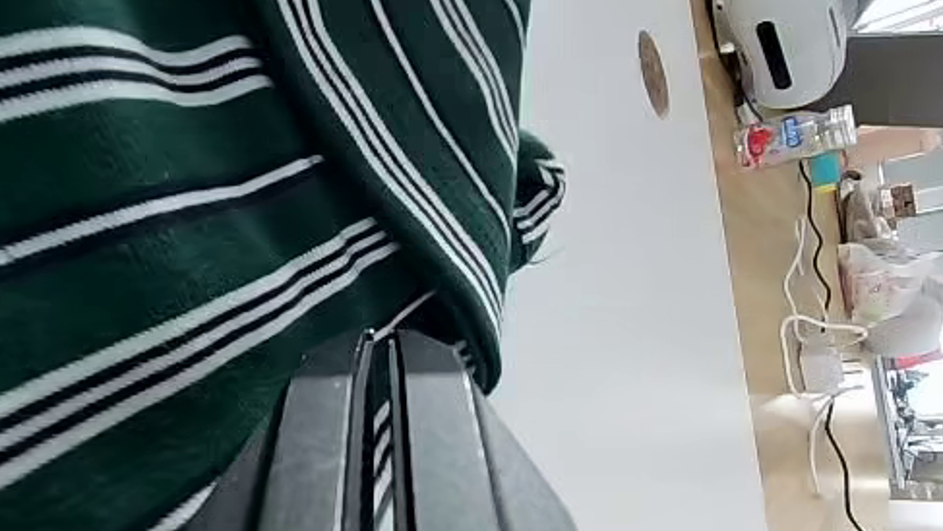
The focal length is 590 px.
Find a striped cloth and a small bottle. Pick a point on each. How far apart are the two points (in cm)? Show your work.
Striped cloth: at (146, 90), depth ≈ 9.4 cm
Small bottle: at (804, 134), depth ≈ 46.8 cm
Offset in the image plane ≈ 38.2 cm
Depth offset = 46.8 - 9.4 = 37.4 cm
Straight-line distance = sqrt(offset in the image plane^2 + depth offset^2) = sqrt(38.2^2 + 37.4^2) = 53.5 cm
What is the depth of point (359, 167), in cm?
11.5
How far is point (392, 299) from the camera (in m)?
0.118
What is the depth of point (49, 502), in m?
0.069
